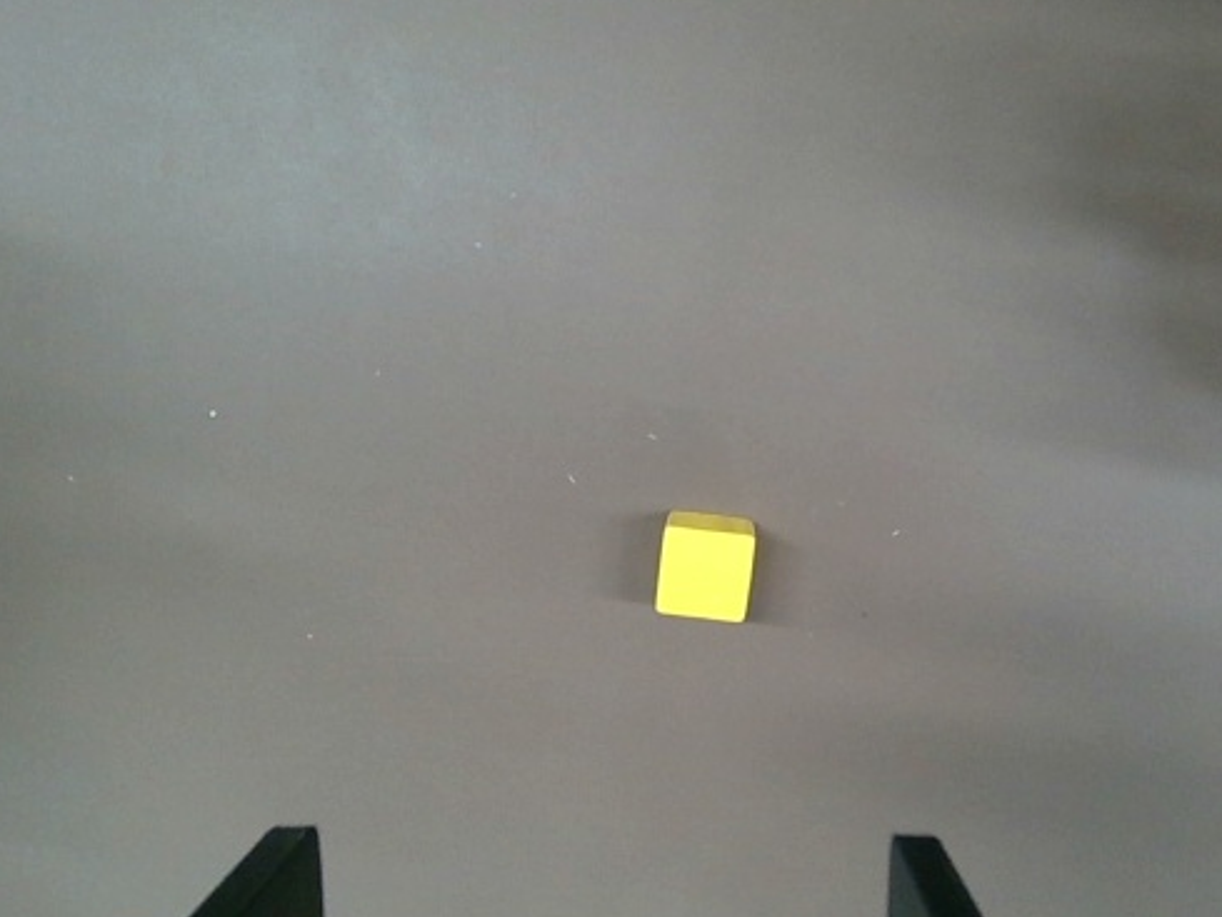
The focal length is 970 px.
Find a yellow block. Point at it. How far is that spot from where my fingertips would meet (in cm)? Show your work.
Where the fingertips would meet: pixel (614, 858), depth ~ 16.4 cm
Yellow block: pixel (708, 550), depth ~ 52.5 cm
Forward = object depth - fingertip depth = 52.5 - 16.4 = 36.1 cm
Right of the fingertips ~ 2.7 cm
Down from the fingertips ~ -3.5 cm
Distance = sqrt(forward**2 + right**2 + down**2) = sqrt(36.1**2 + 2.7**2 + (-3.5)**2) = 36.4 cm
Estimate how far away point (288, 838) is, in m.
0.14
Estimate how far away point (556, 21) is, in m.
0.52
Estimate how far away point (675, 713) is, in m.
0.59
